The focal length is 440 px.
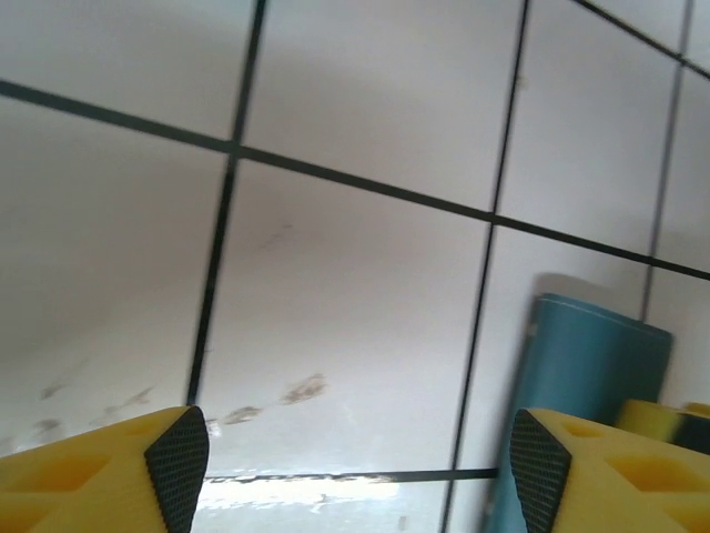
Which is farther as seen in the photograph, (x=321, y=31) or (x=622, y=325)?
(x=622, y=325)

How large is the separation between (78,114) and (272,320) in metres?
0.077

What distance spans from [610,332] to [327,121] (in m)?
0.141

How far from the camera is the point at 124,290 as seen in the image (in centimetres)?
12.0

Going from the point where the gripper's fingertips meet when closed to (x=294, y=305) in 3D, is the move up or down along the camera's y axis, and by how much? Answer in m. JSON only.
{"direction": "up", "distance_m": 0.022}

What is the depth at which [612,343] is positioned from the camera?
0.180m

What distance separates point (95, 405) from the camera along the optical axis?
119mm

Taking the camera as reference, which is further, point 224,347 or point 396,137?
point 396,137

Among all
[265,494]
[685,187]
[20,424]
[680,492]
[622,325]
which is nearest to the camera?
[680,492]

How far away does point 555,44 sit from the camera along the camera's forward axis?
17.9cm

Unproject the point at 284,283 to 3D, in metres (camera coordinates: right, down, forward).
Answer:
(-0.021, 0.005, 0.138)

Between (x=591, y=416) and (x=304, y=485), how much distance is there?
0.121 m

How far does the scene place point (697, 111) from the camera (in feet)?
0.719

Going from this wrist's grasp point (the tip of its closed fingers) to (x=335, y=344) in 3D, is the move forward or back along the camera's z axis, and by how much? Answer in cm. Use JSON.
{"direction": "forward", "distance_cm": 5.2}

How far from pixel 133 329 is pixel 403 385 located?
0.090 m

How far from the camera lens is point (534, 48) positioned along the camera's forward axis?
175 mm

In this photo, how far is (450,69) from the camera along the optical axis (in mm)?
160

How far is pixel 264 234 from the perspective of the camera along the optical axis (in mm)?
135

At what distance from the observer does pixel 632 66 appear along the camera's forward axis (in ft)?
0.652

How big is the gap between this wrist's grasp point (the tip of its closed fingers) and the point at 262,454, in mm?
58

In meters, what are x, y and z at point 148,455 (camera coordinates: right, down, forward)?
(-0.034, 0.031, 0.071)

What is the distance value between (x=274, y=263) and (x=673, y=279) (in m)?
0.203

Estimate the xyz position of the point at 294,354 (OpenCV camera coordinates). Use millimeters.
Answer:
(-19, 27, 140)

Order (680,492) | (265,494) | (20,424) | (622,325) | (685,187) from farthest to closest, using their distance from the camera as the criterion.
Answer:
(685,187), (622,325), (265,494), (20,424), (680,492)

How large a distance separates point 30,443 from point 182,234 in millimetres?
66

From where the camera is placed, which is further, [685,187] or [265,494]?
[685,187]

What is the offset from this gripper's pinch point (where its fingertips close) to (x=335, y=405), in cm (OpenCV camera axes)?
(-0.7, 1.2, 5.3)
